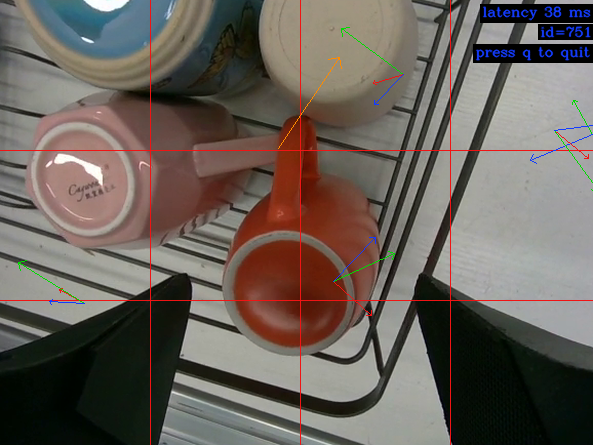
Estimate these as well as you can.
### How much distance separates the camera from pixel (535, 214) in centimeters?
Approx. 26.2 centimeters

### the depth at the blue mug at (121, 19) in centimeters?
Approx. 14.0 centimeters

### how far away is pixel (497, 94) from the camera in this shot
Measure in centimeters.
Approx. 24.6 centimeters

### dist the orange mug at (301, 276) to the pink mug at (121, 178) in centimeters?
Approx. 8.1 centimeters

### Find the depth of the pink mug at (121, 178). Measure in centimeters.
Approx. 15.9 centimeters

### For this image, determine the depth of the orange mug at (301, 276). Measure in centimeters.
Approx. 16.7 centimeters

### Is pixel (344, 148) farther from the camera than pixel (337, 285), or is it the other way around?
Pixel (344, 148)

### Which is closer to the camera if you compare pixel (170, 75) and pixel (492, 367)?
Pixel (492, 367)

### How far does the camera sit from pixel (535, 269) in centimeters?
Approx. 27.2 centimeters

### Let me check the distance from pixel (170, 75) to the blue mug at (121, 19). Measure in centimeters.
Approx. 2.4 centimeters

